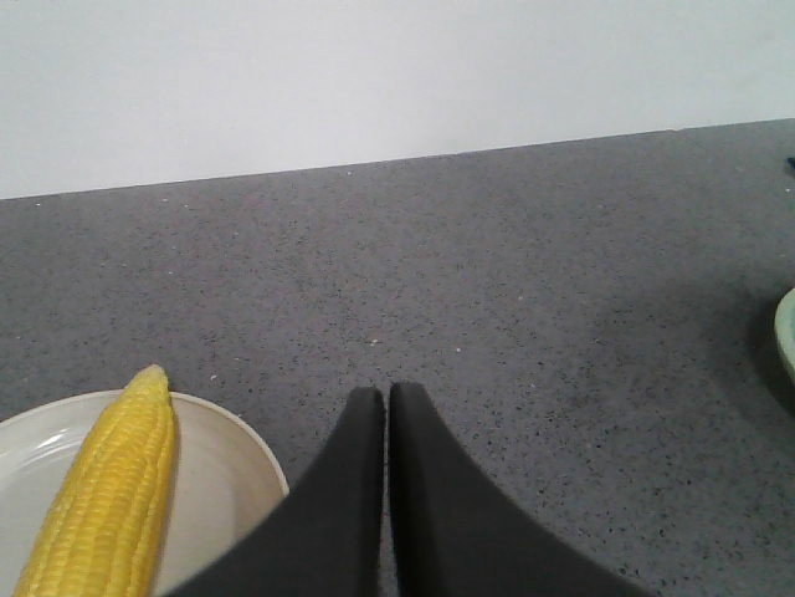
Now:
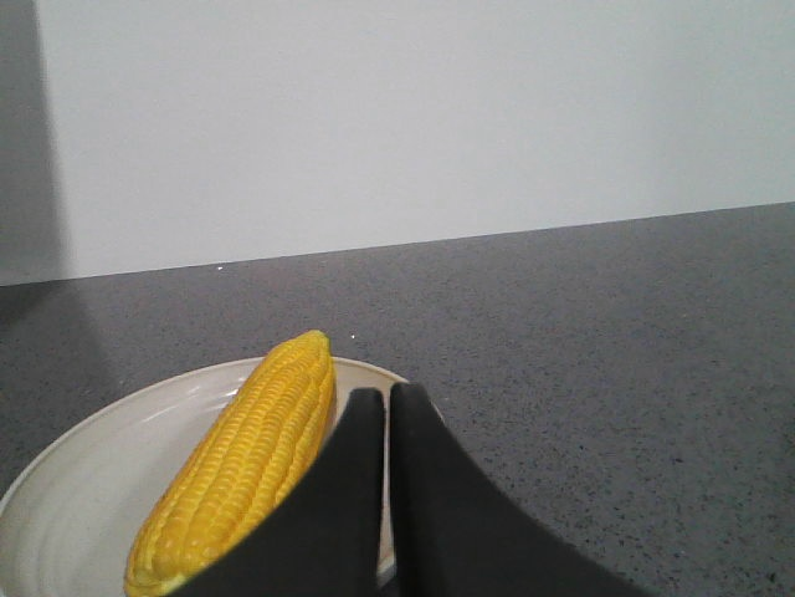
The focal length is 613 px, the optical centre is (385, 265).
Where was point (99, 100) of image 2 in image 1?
out of view
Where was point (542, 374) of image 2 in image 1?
hidden
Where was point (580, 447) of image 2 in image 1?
hidden
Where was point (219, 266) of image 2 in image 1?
[37, 202]
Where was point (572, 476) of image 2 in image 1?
hidden
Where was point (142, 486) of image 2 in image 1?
out of view
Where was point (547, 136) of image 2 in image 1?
[412, 53]
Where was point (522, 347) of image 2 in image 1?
[371, 344]
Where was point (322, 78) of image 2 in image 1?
out of view
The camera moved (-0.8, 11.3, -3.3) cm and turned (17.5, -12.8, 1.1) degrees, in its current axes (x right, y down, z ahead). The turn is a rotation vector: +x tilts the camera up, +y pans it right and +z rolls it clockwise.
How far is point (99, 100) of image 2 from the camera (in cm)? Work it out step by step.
Same point in image 1: out of view, so can't triangulate
Depth by eye: about 58.8 cm
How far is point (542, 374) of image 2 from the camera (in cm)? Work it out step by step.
Same point in image 1: hidden, so can't triangulate
Depth by eye: about 34.9 cm
